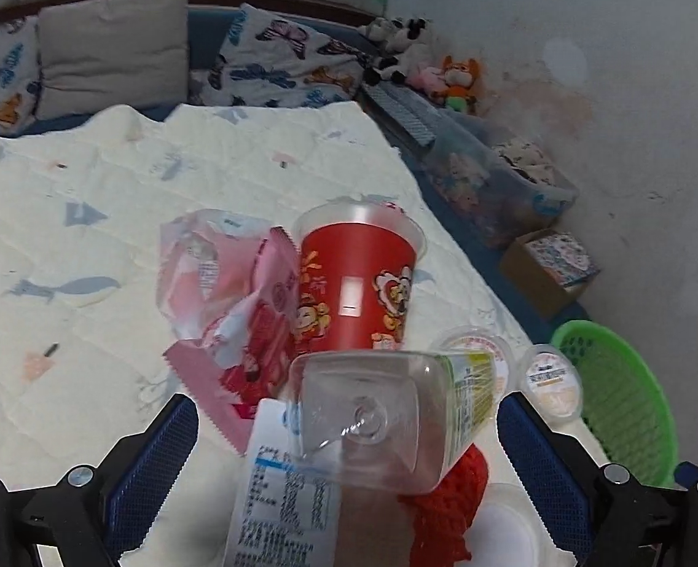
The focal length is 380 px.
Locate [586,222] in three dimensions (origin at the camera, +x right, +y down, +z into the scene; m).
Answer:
(0.719, -0.189, 0.975)

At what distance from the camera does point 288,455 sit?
0.469ft

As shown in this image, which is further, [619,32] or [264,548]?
[619,32]

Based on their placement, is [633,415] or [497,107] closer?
[633,415]

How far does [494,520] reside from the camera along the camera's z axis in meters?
0.201

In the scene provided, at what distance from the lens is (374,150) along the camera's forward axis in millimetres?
495

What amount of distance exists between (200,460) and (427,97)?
1.488m

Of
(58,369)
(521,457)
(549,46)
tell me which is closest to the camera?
(521,457)

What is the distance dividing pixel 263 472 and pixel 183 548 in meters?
0.080

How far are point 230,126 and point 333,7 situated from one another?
5.346ft

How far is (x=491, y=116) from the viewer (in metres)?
1.236

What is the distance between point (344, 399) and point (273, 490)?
5.7cm

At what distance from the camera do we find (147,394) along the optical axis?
0.199m

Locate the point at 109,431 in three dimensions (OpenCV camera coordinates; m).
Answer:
(-0.138, 0.084, 0.173)

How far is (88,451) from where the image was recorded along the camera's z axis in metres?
0.160

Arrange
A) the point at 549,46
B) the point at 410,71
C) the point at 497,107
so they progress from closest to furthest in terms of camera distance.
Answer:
the point at 549,46 → the point at 497,107 → the point at 410,71

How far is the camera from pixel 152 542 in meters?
0.141

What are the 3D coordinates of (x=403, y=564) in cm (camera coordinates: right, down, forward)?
(3.2, 15.9, 17.0)

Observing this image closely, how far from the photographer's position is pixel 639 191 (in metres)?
0.801

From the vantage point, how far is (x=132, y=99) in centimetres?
107.7

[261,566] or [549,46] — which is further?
[549,46]

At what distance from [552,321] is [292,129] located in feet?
2.637

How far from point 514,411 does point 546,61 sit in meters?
1.328
